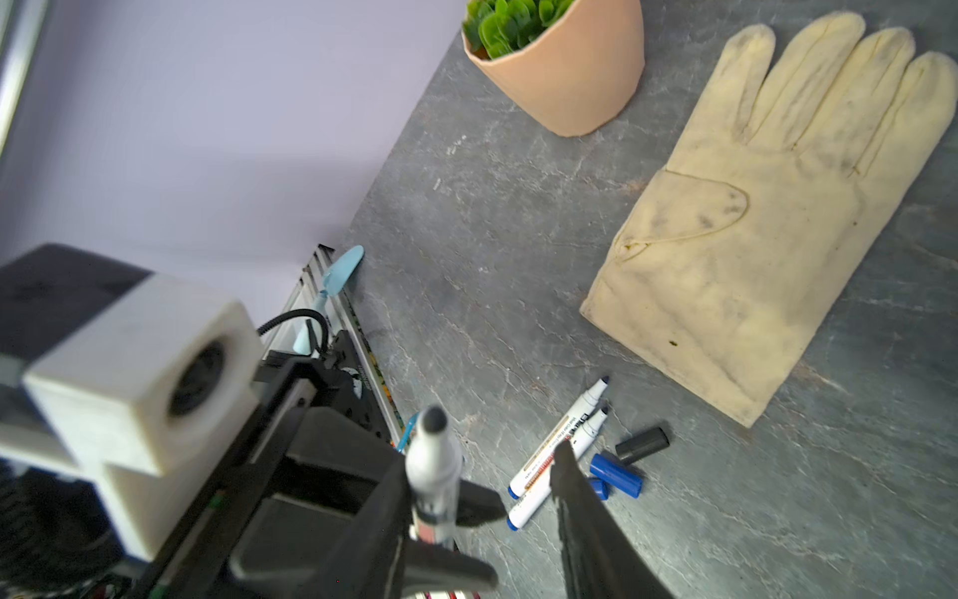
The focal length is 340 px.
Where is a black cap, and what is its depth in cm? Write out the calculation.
Position in the image: (650, 442)
Endpoints: (617, 456), (664, 434)
Size in pixels = sqrt((664 - 617)^2 + (456 - 434)^2) = 52 px
Actual size: about 3.5 cm
Distance from the camera = focal length * actual size / size in pixels = 340 * 3.5 / 52 = 22.9 cm
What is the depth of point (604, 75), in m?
0.271
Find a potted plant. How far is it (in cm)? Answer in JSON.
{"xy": [560, 53], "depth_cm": 24.0}
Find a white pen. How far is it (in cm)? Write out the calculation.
Position in the image: (587, 402)
Endpoints: (511, 495), (608, 376)
Size in pixels = sqrt((608 - 511)^2 + (495 - 376)^2) = 154 px
Actual size: about 12.4 cm
Distance from the camera = focal length * actual size / size in pixels = 340 * 12.4 / 154 = 27.4 cm
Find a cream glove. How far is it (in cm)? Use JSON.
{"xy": [753, 225], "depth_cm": 22.8}
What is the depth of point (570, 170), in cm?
33.8
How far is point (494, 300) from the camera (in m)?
0.357
